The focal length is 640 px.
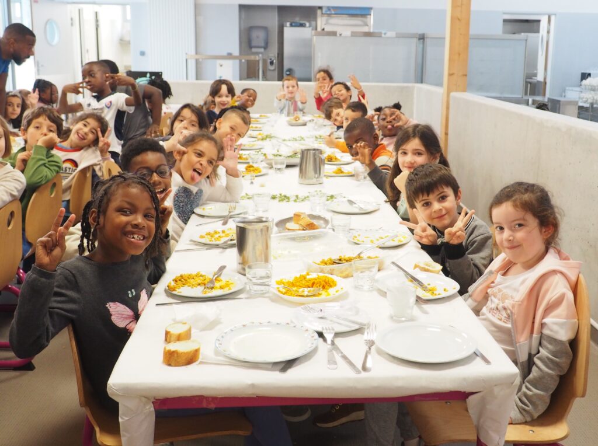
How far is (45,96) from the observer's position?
685 centimetres

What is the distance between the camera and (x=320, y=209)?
9.02ft

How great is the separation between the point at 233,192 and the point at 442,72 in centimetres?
678

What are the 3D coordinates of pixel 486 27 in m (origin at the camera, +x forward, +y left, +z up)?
(11.17, -3.29, 3.42)

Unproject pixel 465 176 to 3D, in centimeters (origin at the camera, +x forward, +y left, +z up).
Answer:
(529, -138, 39)

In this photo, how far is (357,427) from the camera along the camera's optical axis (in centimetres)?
230

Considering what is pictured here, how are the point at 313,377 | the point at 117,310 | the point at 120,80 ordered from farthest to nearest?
the point at 120,80 → the point at 117,310 → the point at 313,377

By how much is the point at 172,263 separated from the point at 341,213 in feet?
2.93

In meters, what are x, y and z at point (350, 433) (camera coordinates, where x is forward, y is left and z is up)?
(2.27, -0.18, -0.75)

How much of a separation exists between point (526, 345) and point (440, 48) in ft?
26.0

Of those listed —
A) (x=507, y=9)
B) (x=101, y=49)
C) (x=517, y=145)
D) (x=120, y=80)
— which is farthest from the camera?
(x=101, y=49)

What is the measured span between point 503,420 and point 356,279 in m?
0.59

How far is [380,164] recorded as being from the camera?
3988mm

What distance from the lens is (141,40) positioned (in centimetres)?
1246

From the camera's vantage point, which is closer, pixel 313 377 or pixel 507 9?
pixel 313 377

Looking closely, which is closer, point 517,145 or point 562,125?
point 562,125

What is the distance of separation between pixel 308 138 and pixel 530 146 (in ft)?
6.53

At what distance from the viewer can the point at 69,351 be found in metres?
2.94

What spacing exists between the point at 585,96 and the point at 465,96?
2142 millimetres

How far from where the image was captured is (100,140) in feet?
11.8

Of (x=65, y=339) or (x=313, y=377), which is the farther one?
(x=65, y=339)

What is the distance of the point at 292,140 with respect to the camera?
200 inches

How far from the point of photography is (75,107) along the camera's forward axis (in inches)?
249
